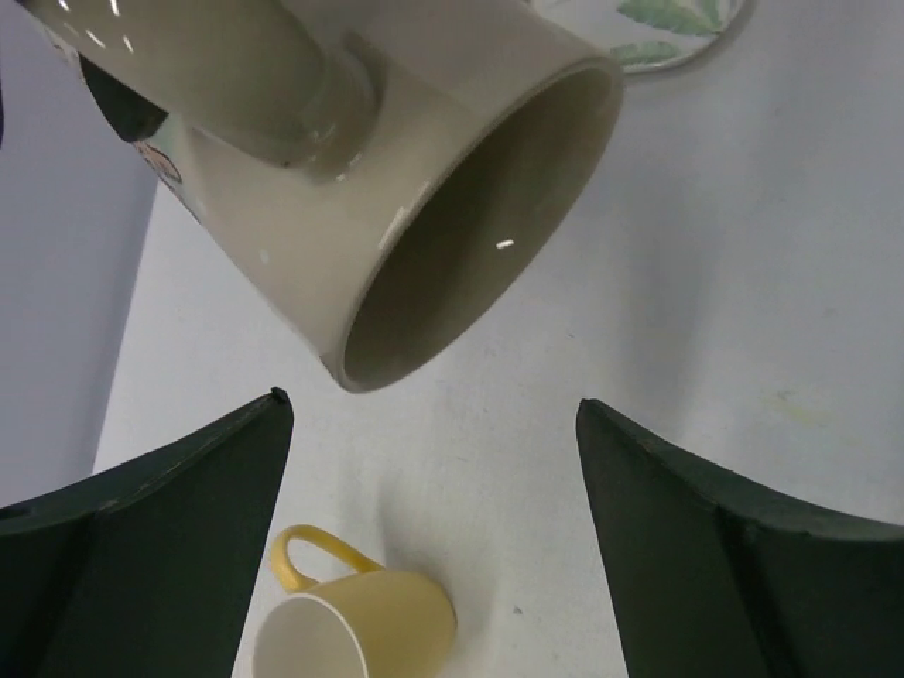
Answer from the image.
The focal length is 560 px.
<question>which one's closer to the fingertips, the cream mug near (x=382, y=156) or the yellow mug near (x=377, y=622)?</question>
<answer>The cream mug.</answer>
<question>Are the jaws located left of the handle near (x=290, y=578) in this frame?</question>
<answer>No.</answer>
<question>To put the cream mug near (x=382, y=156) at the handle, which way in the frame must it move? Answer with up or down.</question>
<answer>Down.</answer>
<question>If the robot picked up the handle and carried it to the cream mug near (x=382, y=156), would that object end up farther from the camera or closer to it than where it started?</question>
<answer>Closer.</answer>
